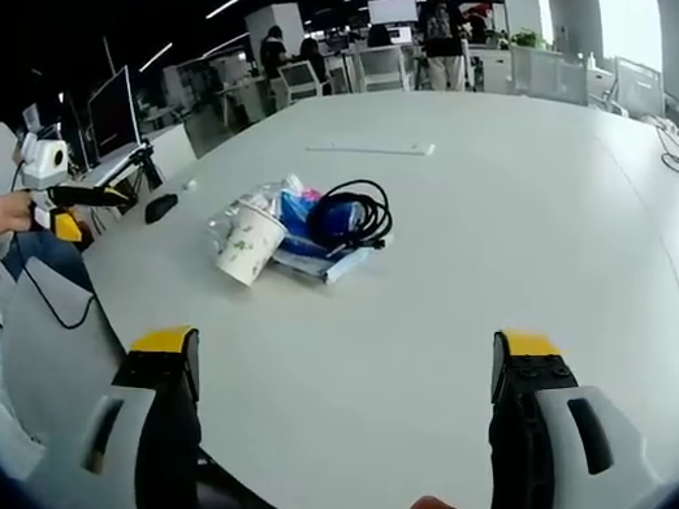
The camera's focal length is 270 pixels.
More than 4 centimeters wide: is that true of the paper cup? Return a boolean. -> true
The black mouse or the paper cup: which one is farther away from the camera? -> black mouse
